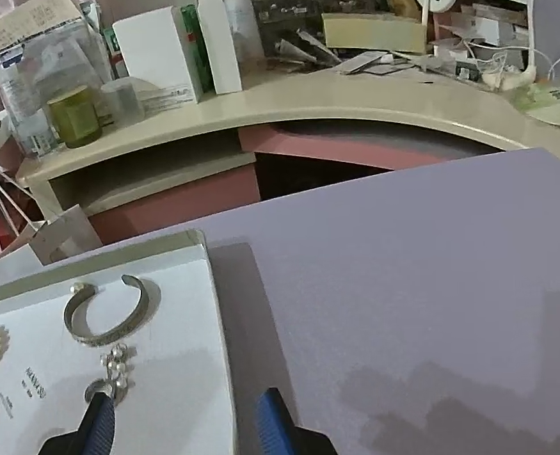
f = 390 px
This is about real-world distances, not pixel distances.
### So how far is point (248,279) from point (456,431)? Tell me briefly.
It's about 6.9in.

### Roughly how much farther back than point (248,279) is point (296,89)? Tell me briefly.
By about 15.3in.

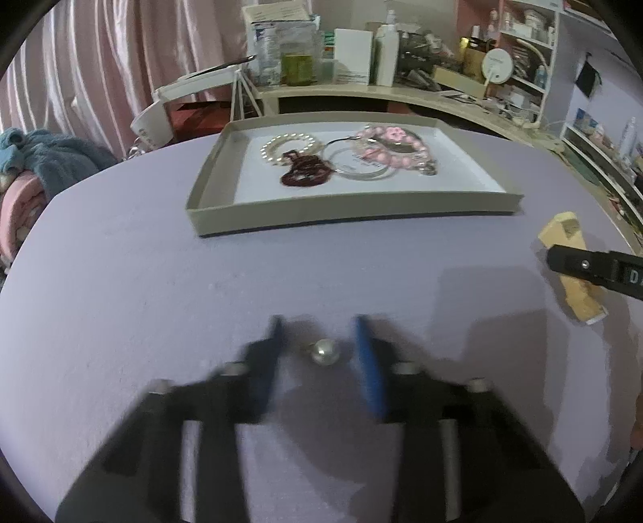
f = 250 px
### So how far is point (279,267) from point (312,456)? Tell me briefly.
It's about 4.4in.

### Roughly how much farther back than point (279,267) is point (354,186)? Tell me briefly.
By about 2.1in.

